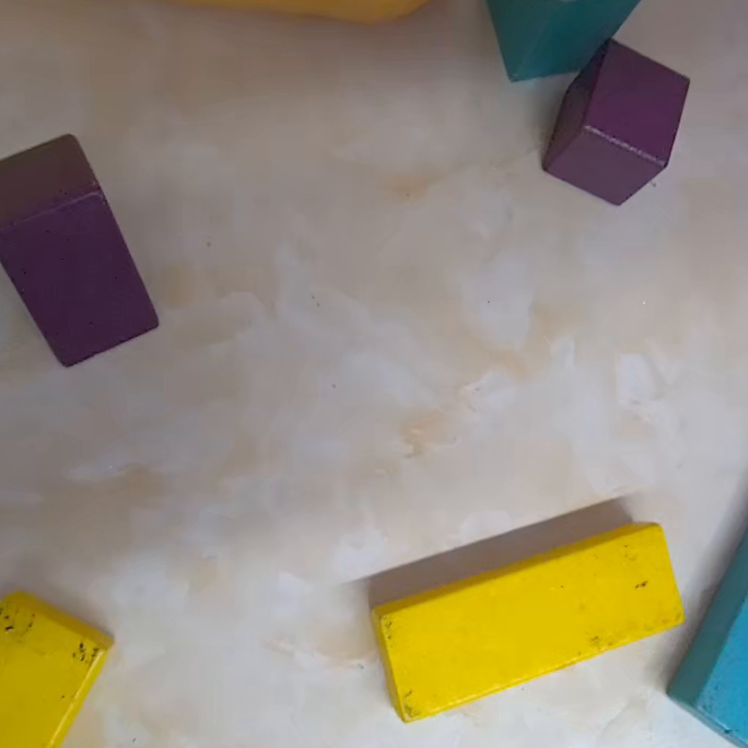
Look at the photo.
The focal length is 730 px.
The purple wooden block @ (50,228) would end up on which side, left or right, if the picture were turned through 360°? left
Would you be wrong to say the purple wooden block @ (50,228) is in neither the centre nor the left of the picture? yes
